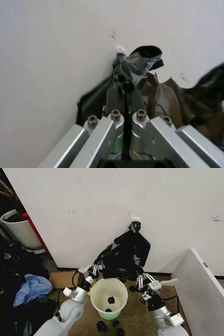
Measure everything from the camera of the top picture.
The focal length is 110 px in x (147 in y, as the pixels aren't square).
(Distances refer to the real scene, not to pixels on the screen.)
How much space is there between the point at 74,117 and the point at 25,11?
0.29m

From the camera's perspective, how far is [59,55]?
0.38 metres

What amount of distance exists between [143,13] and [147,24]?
0.04 metres

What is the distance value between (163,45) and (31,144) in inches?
27.27

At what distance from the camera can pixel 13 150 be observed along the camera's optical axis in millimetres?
345

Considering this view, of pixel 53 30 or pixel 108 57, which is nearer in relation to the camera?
pixel 53 30

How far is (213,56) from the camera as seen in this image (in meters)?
0.97

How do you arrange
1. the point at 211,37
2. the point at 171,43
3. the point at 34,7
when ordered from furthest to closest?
the point at 211,37 > the point at 171,43 > the point at 34,7

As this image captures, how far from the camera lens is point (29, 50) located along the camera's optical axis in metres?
0.33

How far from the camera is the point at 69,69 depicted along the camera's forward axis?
0.40 m

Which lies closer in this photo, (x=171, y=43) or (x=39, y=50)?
(x=39, y=50)

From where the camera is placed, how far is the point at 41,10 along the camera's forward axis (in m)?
0.34

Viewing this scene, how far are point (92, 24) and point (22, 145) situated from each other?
0.38 meters

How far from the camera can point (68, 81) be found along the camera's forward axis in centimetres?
40.3

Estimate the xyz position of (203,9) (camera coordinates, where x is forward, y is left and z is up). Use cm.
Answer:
(78.5, -64.2, 39.4)

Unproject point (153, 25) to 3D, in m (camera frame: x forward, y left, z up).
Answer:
(0.578, -0.213, 0.227)

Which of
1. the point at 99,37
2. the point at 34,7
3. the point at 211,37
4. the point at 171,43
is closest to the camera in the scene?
the point at 34,7

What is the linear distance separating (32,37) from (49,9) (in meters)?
0.08

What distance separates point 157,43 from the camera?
2.004 feet

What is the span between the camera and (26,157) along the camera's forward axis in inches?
14.43

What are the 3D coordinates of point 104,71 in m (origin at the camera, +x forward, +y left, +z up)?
(0.471, 0.030, 0.041)

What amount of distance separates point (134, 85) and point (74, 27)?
0.34 m

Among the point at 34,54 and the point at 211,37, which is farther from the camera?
the point at 211,37
